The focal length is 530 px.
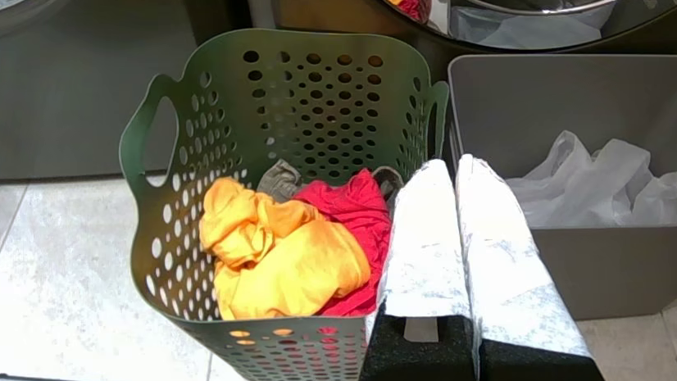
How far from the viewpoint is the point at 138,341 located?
0.76 metres

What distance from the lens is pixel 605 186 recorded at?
62.1 centimetres

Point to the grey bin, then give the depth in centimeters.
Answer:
(620,147), 71.8 centimeters

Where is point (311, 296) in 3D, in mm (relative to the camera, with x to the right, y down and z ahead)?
(-28, 120, 612)

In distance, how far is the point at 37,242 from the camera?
0.86 m

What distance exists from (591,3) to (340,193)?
0.39 meters

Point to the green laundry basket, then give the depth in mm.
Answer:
[220, 135], 720 mm

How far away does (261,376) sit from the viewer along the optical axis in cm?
65.3

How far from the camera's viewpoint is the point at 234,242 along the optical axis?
63.5 centimetres

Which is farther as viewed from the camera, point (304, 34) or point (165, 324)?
point (165, 324)

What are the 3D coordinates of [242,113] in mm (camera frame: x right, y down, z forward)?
(-126, -104, 743)

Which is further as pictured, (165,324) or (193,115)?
(165,324)

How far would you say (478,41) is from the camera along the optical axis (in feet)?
2.07

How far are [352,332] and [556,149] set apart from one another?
447 millimetres

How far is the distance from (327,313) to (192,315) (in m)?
0.15

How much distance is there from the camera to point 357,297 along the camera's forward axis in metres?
0.63

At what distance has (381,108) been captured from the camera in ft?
2.41

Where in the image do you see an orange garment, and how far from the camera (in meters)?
(276,253), 0.638 meters

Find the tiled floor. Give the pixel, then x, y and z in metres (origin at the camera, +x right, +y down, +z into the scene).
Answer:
[6,261], at (-0.479, 0.104, 0.840)

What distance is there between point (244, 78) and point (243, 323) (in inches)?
14.02

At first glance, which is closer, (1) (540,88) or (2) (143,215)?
(2) (143,215)
